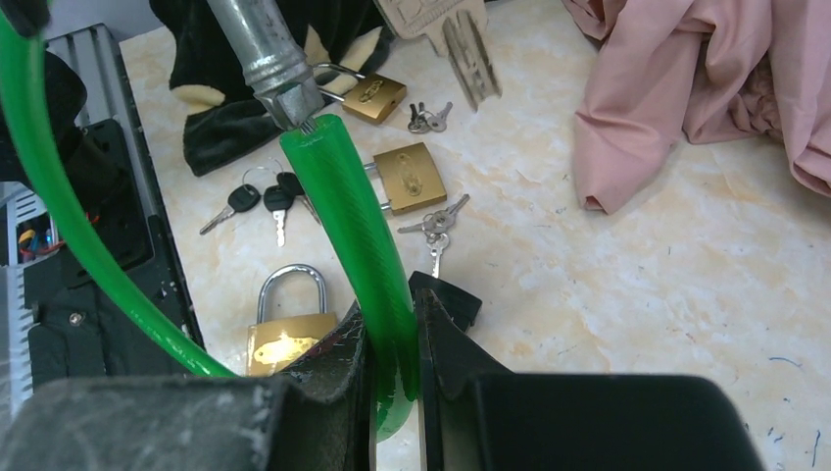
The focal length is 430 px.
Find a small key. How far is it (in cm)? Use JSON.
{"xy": [243, 198], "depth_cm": 39.2}
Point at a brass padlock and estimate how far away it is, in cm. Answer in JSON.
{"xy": [284, 338], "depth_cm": 30.9}
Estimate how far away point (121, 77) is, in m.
0.510
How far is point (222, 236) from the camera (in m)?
0.378
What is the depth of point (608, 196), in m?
0.346
